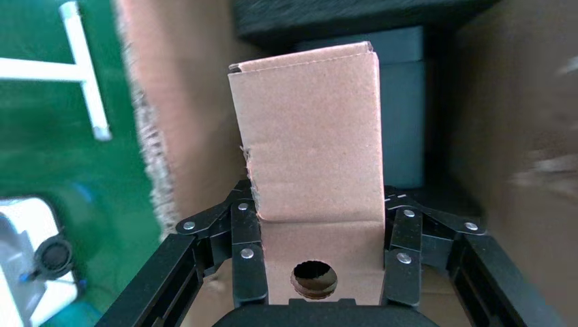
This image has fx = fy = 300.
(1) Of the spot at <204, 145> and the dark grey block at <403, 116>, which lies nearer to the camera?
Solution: The spot at <204, 145>.
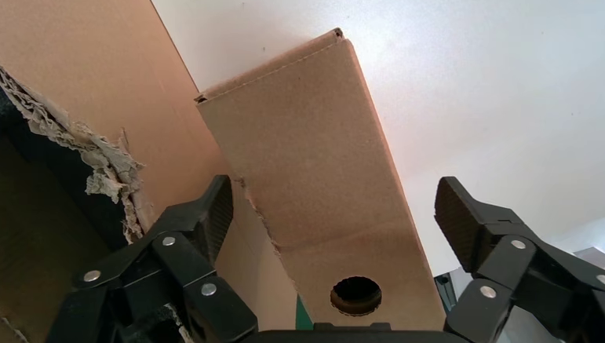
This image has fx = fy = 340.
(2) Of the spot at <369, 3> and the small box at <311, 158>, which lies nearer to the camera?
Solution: The small box at <311, 158>.
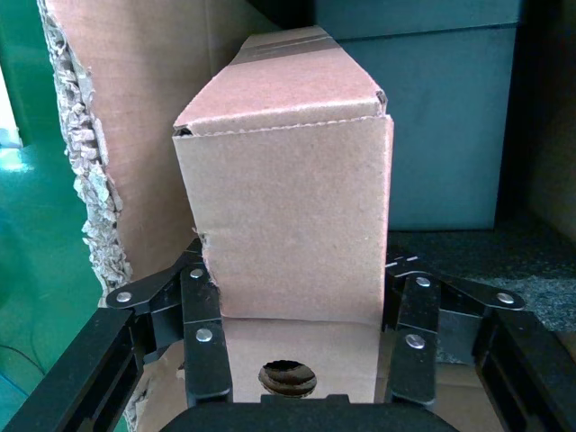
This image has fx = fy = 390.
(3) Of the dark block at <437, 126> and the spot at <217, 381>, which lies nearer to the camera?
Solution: The spot at <217, 381>.
